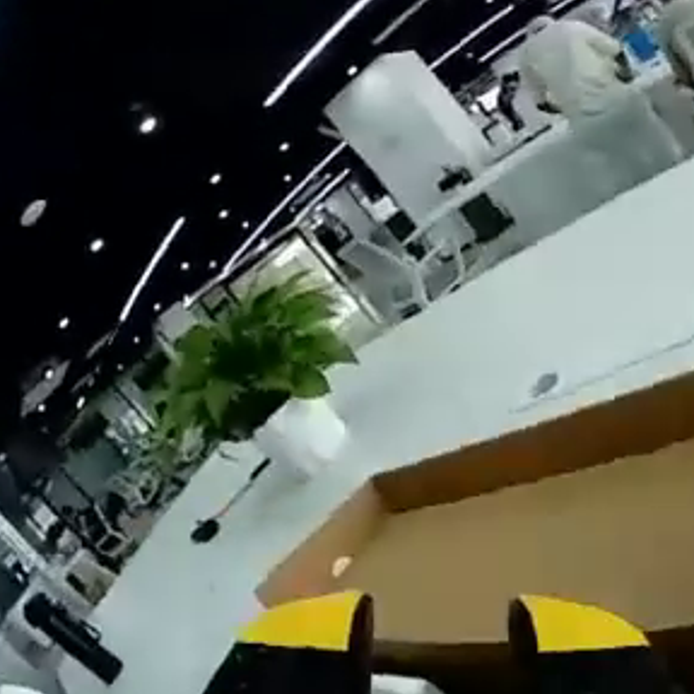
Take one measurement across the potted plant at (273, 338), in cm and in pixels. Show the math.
Physical size ~ 26.2 cm
Edges: (245, 438), (290, 278)
Size in pixels = sqrt((290 - 245)**2 + (438 - 278)**2) = 166 px
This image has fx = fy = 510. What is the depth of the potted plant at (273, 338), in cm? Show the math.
Depth = focal length * physical size / size in pixels = 510 * 26.2 / 166 = 80.5 cm
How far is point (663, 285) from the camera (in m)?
0.554
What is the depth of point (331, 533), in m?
0.380
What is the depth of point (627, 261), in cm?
67.5
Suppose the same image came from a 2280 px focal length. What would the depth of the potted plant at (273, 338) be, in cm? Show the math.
Depth = focal length * physical size / size in pixels = 2280 * 26.2 / 166 = 359.9 cm
